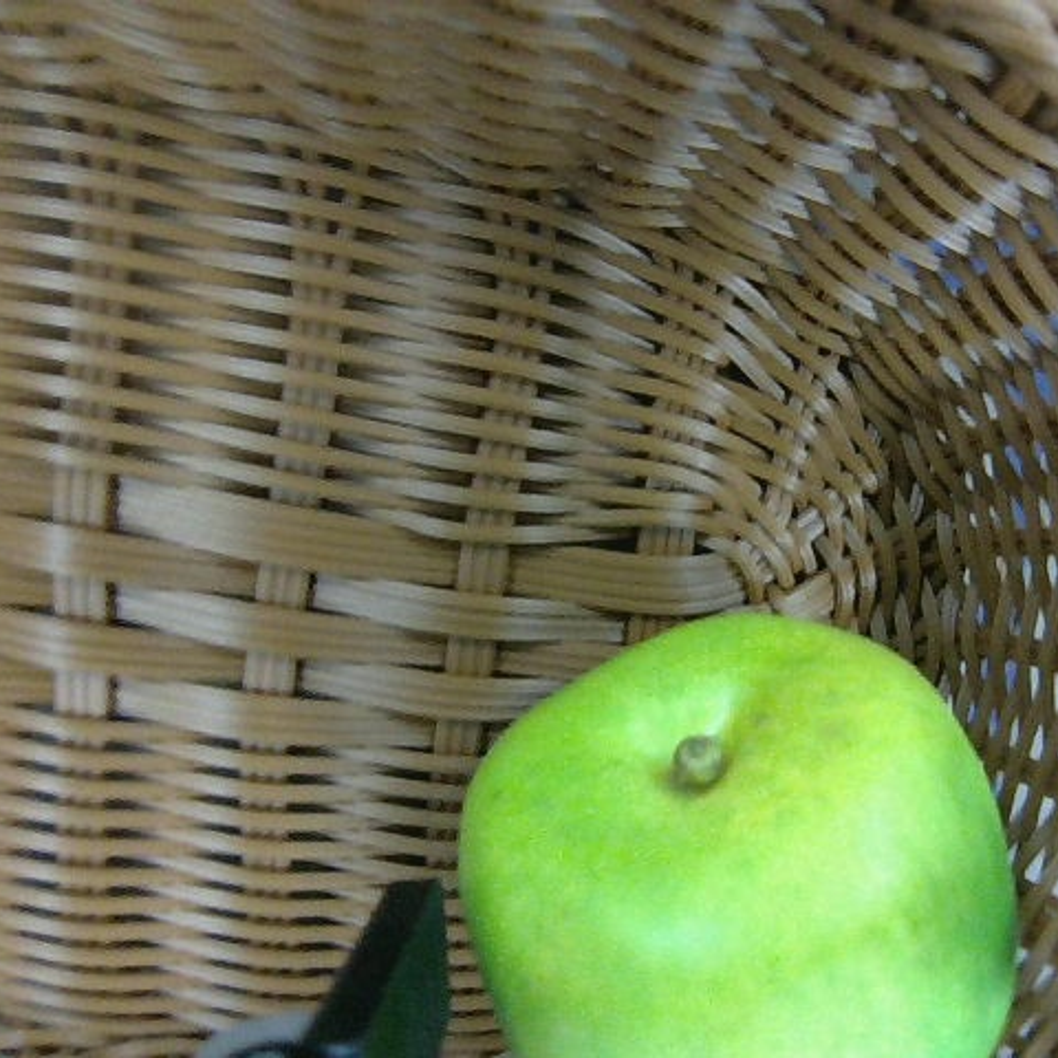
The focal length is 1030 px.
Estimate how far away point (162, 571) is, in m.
0.178
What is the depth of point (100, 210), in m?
0.168
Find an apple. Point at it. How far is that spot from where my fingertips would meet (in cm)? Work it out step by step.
Where the fingertips would meet: at (750, 898), depth ≈ 16.0 cm
Apple: at (737, 849), depth ≈ 13.8 cm
Forward = object depth − fingertip depth = 13.8 − 16.0 = -2.2 cm
Right of the fingertips ≈ -0.3 cm
Down from the fingertips ≈ -1.5 cm
Distance = √(forward² + right² + down²) = √((-2.2)² + (-0.3)² + (-1.5)²) = 2.7 cm
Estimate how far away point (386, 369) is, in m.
0.180
